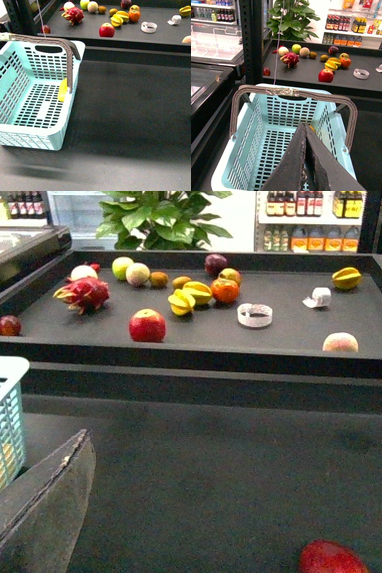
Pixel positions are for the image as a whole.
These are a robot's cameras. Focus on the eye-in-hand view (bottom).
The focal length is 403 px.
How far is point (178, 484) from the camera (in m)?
0.644
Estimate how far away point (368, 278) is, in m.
1.411
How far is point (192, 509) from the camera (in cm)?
60.3
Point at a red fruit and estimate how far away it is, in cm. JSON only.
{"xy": [334, 567], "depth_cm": 46.6}
